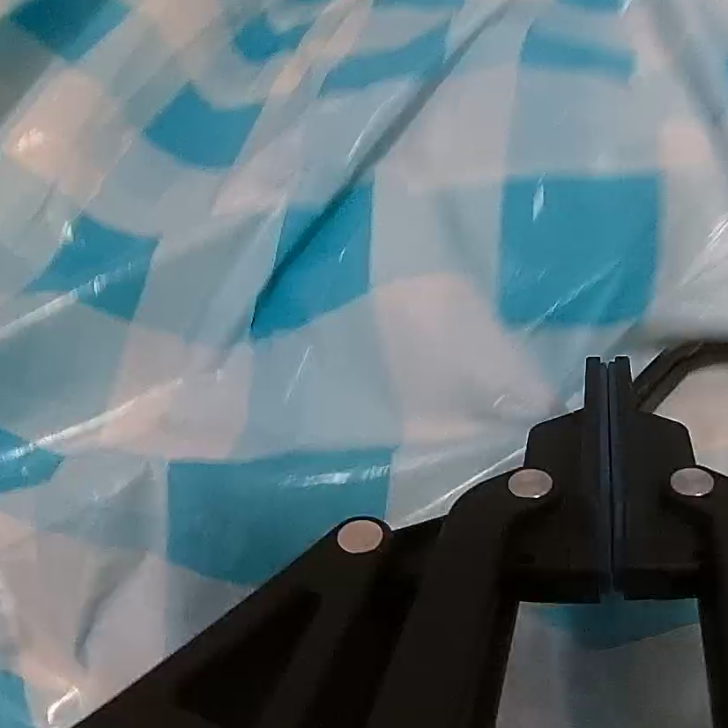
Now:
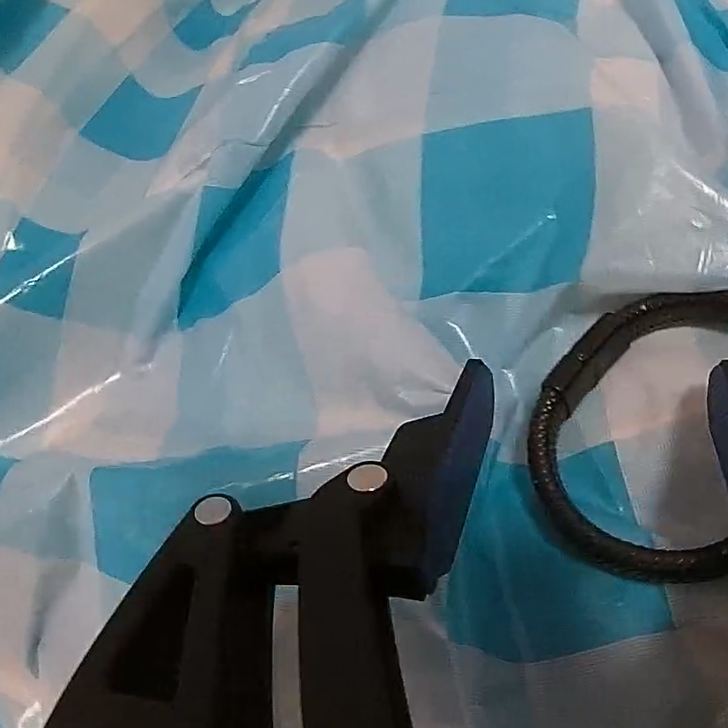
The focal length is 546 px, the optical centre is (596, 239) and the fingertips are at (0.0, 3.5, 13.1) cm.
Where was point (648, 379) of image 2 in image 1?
[700, 410]
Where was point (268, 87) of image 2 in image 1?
[352, 116]
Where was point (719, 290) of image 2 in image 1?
out of view
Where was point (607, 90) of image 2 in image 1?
[670, 151]
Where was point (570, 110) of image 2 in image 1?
[634, 167]
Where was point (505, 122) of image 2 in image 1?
[576, 173]
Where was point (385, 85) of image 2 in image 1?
[462, 124]
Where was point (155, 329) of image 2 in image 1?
[228, 337]
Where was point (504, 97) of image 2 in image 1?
[574, 148]
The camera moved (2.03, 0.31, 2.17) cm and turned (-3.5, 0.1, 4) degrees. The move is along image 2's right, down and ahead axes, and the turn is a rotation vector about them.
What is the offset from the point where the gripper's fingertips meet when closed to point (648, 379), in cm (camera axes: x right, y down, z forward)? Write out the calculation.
In image 1: (700, 410)
Lens distortion: too large to triangulate
Depth by eye ≈ 13.9 cm
Right of the camera ≈ 1.4 cm
Down from the camera ≈ 3.7 cm
From the fingertips = (right, down, depth) - fingertips = (1.4, 3.7, 13.9) - (0.0, 3.5, 13.1) = (1.4, 0.2, 0.8) cm
Between the fingers? maybe
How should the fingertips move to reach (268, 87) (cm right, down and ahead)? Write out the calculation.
In image 1: (352, 116)
Lens distortion: too large to triangulate
Depth by eye ≈ 16.3 cm
Right of the camera ≈ -11.7 cm
Down from the camera ≈ -5.4 cm
From the fingertips = (right, down, depth) - fingertips = (-11.7, -5.4, 16.3) - (0.0, 3.5, 13.1) = (-11.7, -8.9, 3.2) cm
Between the fingers? no
